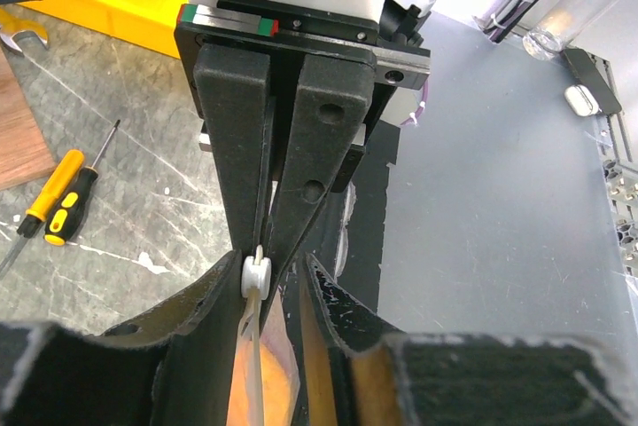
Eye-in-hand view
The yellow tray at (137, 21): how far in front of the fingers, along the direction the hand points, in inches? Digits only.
14.6
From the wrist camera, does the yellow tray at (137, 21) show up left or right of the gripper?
left
